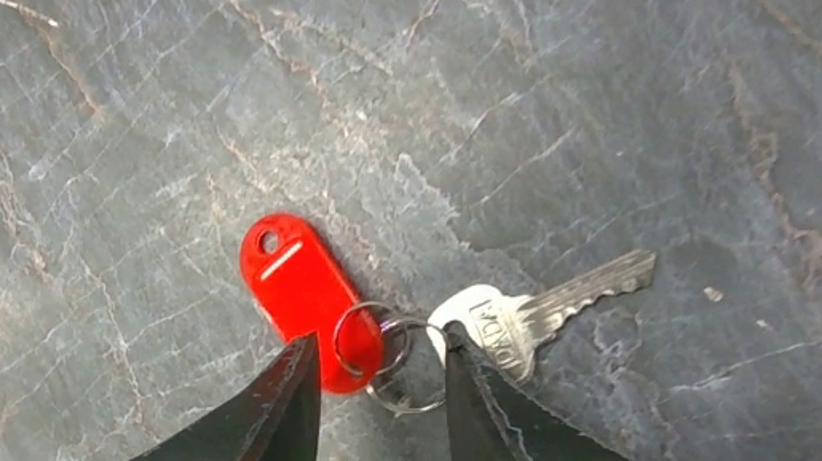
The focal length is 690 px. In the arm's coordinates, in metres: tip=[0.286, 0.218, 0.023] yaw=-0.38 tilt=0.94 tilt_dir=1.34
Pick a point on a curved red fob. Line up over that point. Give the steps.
Curved red fob: at (296, 281)
Where the gripper would land: (396, 343)
Offset right in the image ≈ -0.024 m
Offset up in the image ≈ 0.015 m
Image right, in the arm's axes = (cos(yaw), sin(yaw)) = (cos(-0.38), sin(-0.38)) = (0.929, -0.371)
Image up, in the arm's axes = (-sin(yaw), cos(yaw)) = (0.371, 0.929)
Move = offset right × image right + offset up × image up = -0.024 × (0.929, -0.371) + 0.015 × (0.371, 0.929) = (-0.017, 0.023) m
Target = tip + move = (0.286, 0.218) + (-0.017, 0.023) = (0.269, 0.241) m
Length of the move = √((-0.017)² + 0.023²) = 0.029 m
Lined up before the move (within 0.02 m)? 0.029 ≥ 0.02, so no
